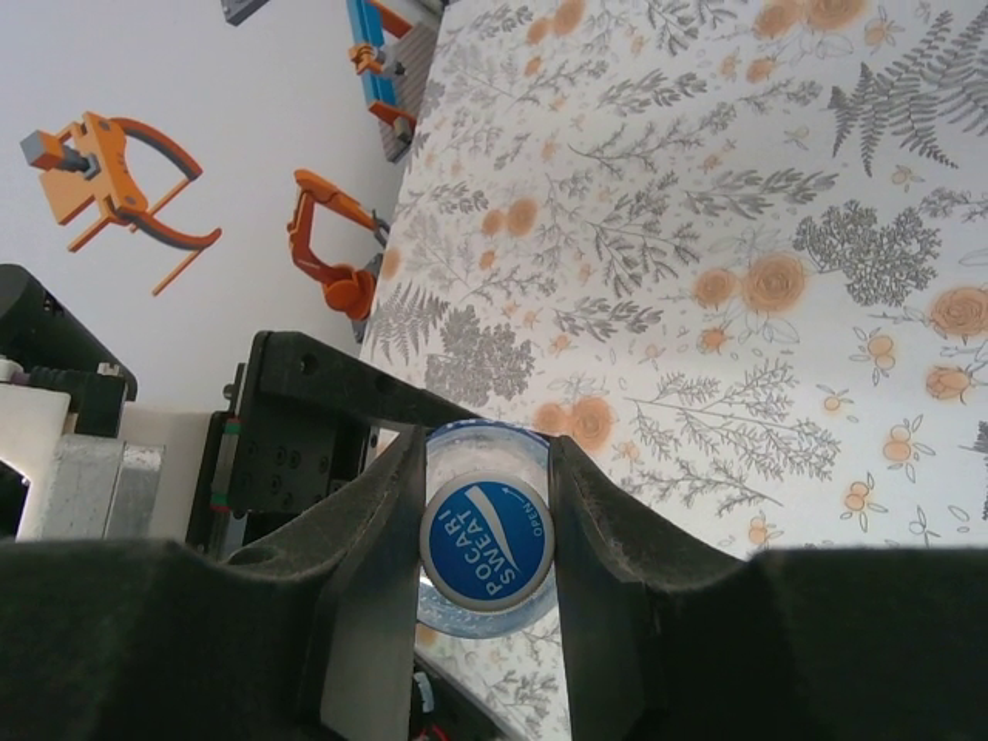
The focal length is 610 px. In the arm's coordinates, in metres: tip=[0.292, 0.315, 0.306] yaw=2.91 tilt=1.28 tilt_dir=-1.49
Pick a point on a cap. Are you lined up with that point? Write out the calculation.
Cap: at (485, 536)
Where the gripper would land, going straight down: (489, 446)
Error right in the picture ≈ 0.013 m
Error up in the picture ≈ -0.022 m
Picture right, in the arm's axes = (cos(yaw), sin(yaw)) = (cos(2.91), sin(2.91)) = (-0.973, 0.230)
Picture up, in the arm's axes = (-sin(yaw), cos(yaw)) = (-0.230, -0.973)
Move = error right × picture right + error up × picture up = 0.013 × (-0.973, 0.230) + (-0.022) × (-0.230, -0.973) = (-0.008, 0.024) m
Goal = tip + move = (0.292, 0.315) + (-0.008, 0.024) = (0.284, 0.339) m
Length of the move = √((-0.008)² + 0.024²) = 0.025 m
Lined up (within 0.02 m)? 0.025 ≥ 0.02, so no
